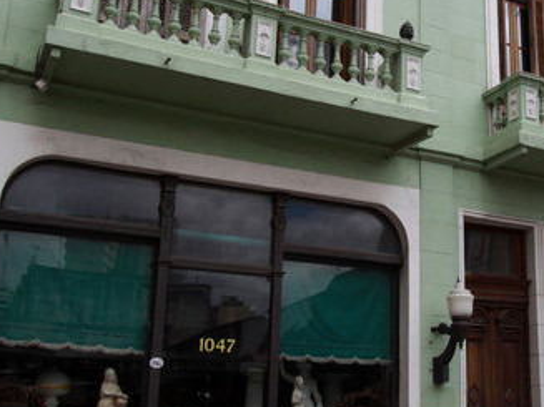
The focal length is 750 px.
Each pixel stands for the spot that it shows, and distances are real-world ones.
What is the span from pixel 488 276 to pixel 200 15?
5285 mm

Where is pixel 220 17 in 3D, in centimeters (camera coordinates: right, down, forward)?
(-58, -222, 924)

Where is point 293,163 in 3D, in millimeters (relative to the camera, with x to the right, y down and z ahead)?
(300, -510, 9752)

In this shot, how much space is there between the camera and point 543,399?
10133 millimetres

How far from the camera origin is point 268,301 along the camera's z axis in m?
9.39

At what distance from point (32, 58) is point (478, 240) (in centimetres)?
626

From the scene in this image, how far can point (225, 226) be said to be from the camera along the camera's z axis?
9.44 meters

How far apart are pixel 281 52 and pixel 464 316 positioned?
4037 mm

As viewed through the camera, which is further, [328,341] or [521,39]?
[521,39]

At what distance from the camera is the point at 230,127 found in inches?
375

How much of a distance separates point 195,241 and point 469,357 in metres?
4.07

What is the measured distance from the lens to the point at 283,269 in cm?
950

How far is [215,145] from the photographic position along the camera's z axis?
9.41 metres

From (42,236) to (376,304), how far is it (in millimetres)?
4147

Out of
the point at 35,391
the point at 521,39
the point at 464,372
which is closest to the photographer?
the point at 35,391

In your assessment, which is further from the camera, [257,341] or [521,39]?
[521,39]

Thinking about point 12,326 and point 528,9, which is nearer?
point 12,326

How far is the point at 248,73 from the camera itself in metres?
8.84

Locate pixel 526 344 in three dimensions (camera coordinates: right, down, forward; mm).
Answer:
(3672, 2059, 10497)

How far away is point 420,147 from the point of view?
33.9 feet

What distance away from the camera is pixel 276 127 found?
971 cm

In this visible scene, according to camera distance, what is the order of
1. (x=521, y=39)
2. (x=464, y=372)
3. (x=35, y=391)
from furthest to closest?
(x=521, y=39), (x=464, y=372), (x=35, y=391)

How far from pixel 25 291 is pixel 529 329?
662cm
